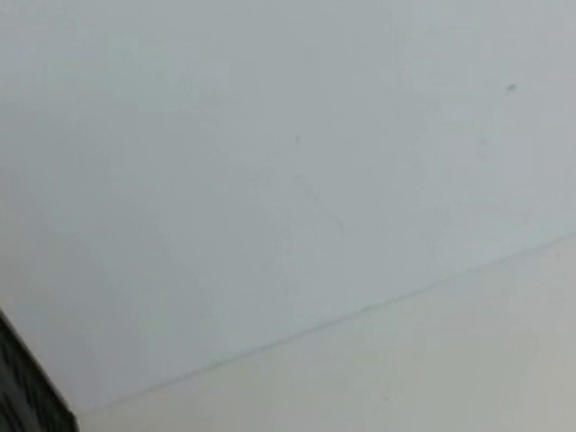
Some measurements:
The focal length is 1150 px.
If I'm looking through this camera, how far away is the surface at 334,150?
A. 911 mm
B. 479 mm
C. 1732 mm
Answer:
B
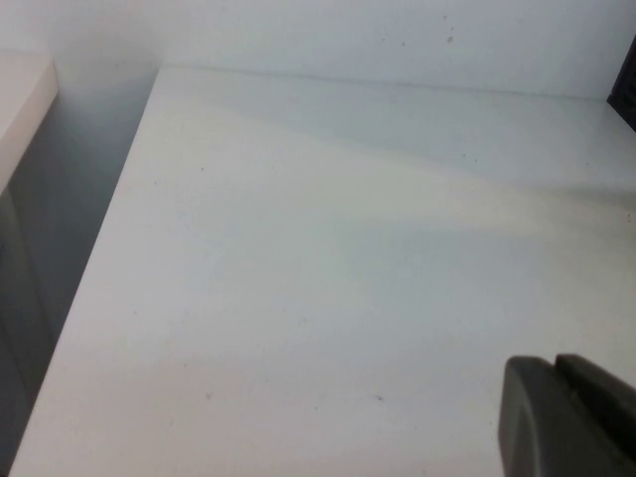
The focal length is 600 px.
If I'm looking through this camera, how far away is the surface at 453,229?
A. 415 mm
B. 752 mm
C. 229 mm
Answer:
A
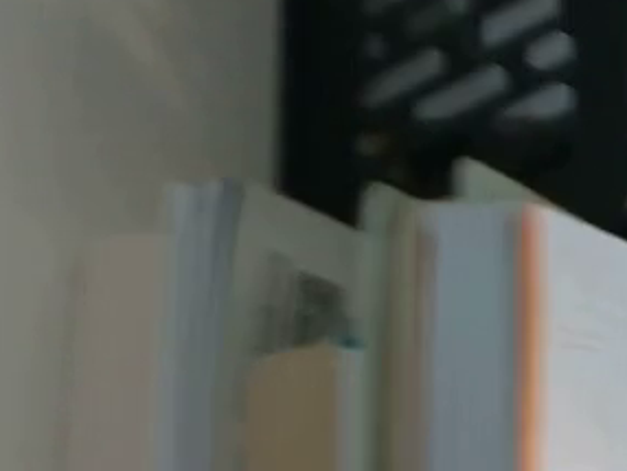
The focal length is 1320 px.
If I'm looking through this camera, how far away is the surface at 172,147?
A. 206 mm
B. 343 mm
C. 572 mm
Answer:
B
